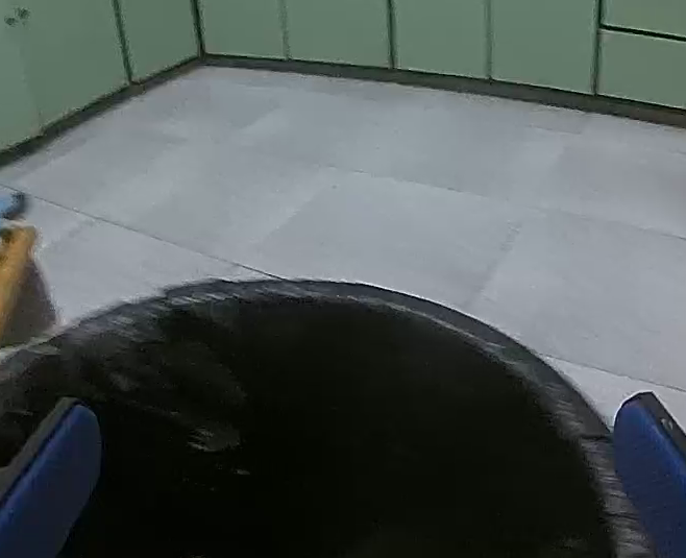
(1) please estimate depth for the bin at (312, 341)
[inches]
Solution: The distance from the camera to the bin at (312, 341) comes out to 14.4 inches.
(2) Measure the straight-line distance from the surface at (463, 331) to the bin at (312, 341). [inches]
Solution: Taking depth into account, the surface at (463, 331) and the bin at (312, 341) are 3.4 inches apart.
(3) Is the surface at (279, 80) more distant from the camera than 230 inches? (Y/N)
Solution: N
